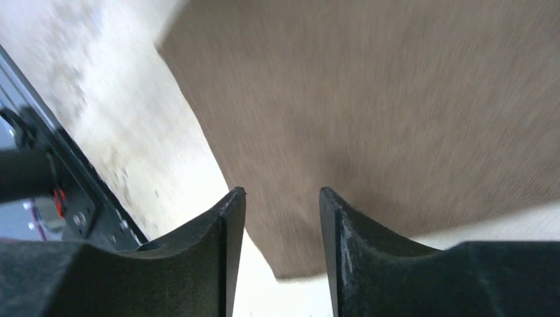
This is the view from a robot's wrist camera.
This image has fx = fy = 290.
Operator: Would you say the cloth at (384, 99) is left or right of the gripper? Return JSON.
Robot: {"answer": "right"}
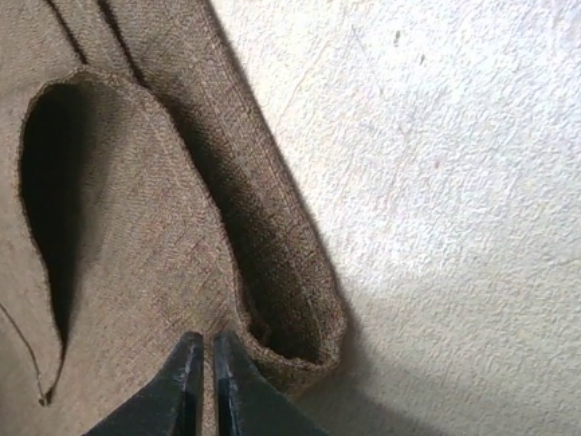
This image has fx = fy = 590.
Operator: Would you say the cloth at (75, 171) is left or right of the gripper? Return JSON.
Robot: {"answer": "left"}
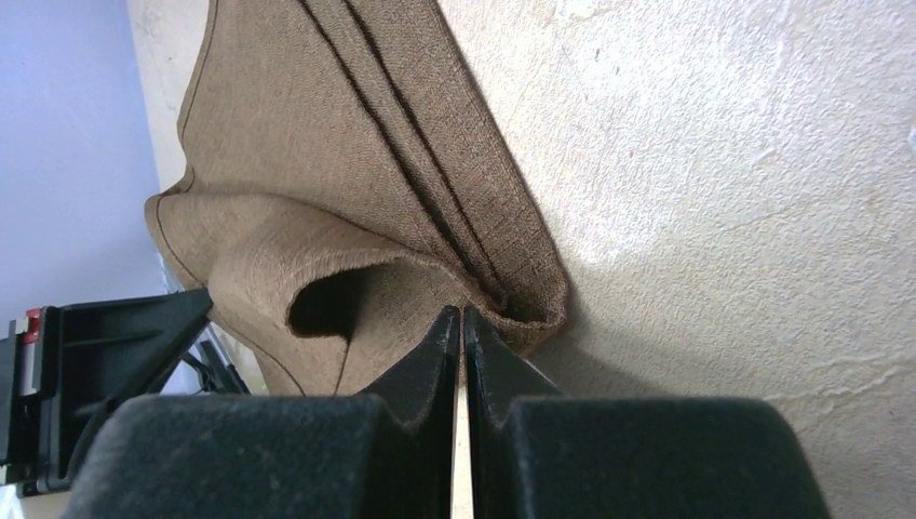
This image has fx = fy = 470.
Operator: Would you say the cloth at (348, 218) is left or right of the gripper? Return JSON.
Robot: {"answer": "left"}
